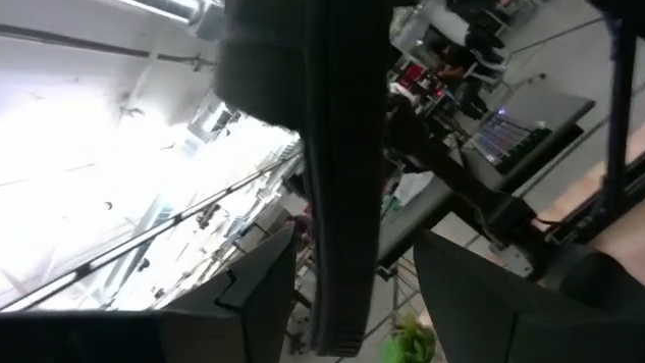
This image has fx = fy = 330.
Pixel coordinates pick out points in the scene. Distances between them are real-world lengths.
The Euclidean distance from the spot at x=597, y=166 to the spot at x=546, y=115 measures 31.0 centimetres.
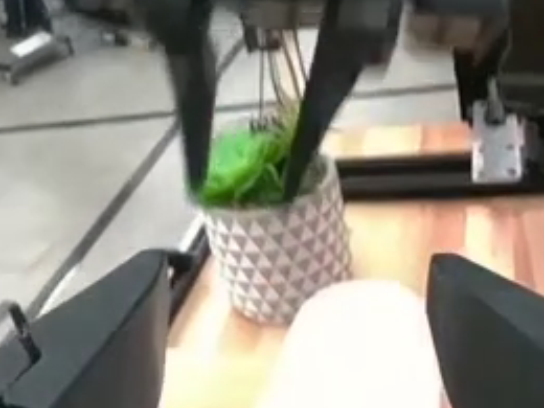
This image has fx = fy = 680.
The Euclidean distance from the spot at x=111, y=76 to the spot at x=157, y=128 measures 100.7 centimetres.
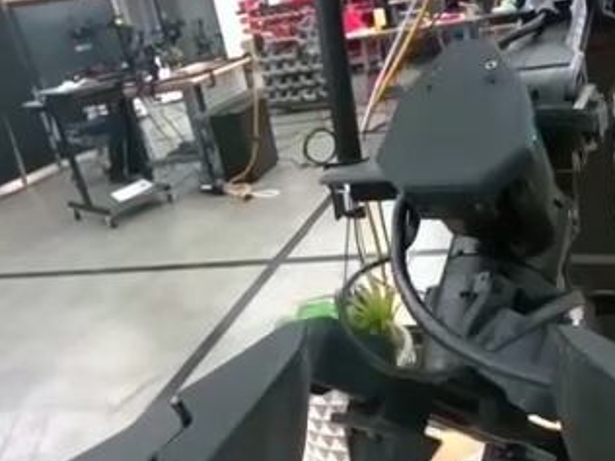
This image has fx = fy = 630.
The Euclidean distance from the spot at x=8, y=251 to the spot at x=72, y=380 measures 213.5 centimetres.
